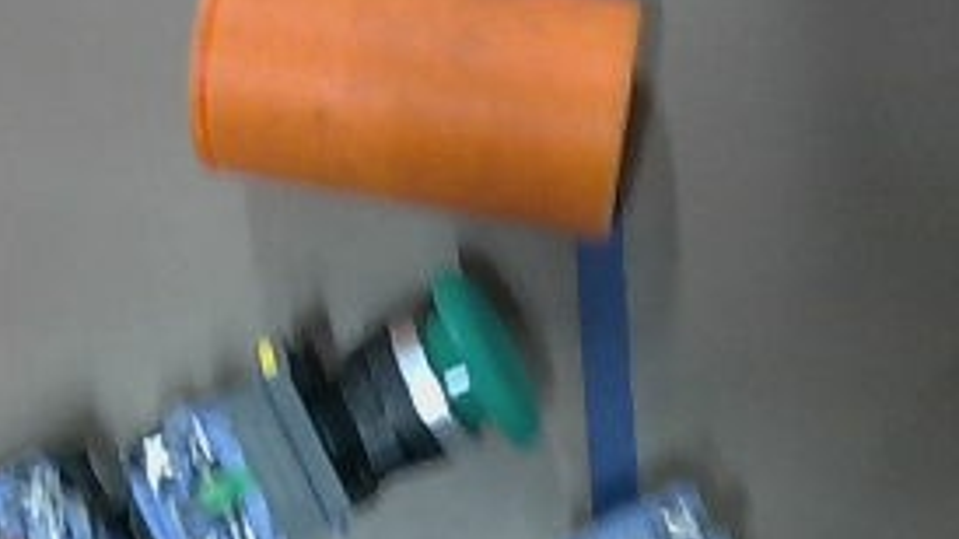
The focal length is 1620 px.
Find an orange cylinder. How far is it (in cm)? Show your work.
Position in the image: (372, 75)
Edge pixels: (193, 46), (625, 118)
Apparent size = √((625 - 193)² + (118 - 46)²) = 438 px
Actual size ≈ 8.1 cm
Depth = focal length · actual size / apparent size = 1620 · 8.1 / 438 = 30.0 cm
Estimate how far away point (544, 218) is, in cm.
31.0
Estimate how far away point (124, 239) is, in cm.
34.6
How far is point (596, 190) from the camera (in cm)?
30.2
